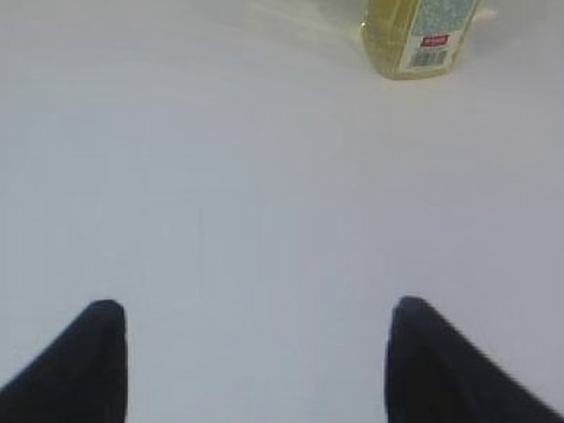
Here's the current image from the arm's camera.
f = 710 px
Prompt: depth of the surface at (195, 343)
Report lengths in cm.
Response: 37.3 centimetres.

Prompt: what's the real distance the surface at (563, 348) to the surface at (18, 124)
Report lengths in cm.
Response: 34.1 centimetres.

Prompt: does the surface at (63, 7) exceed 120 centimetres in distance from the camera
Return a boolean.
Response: False

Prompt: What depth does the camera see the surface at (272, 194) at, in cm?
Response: 43.0 centimetres.

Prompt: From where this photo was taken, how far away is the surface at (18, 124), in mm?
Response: 439 millimetres.

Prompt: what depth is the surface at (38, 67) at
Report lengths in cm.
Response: 46.7 centimetres.

